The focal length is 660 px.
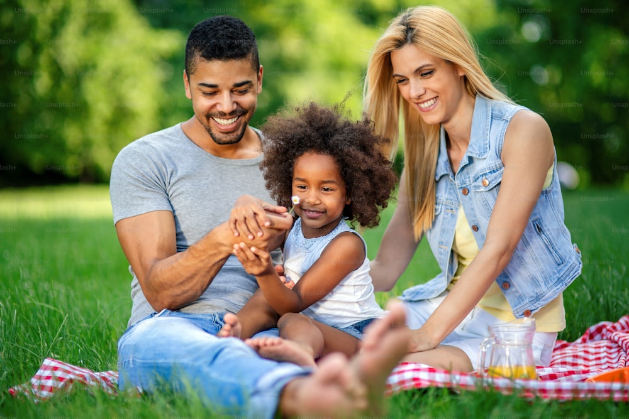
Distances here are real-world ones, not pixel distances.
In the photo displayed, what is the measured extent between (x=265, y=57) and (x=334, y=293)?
17696 mm

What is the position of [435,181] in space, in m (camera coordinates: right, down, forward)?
(0.67, -0.16, 3.69)

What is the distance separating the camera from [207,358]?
7.80ft

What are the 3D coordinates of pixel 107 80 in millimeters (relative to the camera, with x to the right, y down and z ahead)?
(-5403, -3372, 17375)

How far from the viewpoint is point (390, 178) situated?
11.0 feet

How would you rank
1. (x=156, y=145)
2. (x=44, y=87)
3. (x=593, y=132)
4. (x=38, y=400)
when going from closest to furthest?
1. (x=38, y=400)
2. (x=156, y=145)
3. (x=44, y=87)
4. (x=593, y=132)

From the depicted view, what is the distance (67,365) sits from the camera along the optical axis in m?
3.07

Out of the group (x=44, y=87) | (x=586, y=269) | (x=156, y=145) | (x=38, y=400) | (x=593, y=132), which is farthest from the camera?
(x=593, y=132)

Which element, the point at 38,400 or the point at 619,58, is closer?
the point at 38,400

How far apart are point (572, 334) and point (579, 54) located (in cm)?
1438

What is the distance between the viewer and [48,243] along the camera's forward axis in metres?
7.25

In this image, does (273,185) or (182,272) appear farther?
(273,185)

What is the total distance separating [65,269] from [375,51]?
3685 mm

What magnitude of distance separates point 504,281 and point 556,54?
15412mm

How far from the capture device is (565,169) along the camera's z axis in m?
22.1

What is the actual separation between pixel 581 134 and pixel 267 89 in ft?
31.8

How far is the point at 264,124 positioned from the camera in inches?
139

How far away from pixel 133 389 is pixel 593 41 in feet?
53.0

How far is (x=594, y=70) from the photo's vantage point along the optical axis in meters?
16.5

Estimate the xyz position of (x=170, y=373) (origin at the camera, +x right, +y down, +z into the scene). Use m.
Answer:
(-0.55, 0.62, 2.53)

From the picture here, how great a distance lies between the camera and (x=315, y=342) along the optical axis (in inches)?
107

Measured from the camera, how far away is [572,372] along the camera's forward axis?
10.6ft

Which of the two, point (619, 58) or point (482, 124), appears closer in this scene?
point (482, 124)
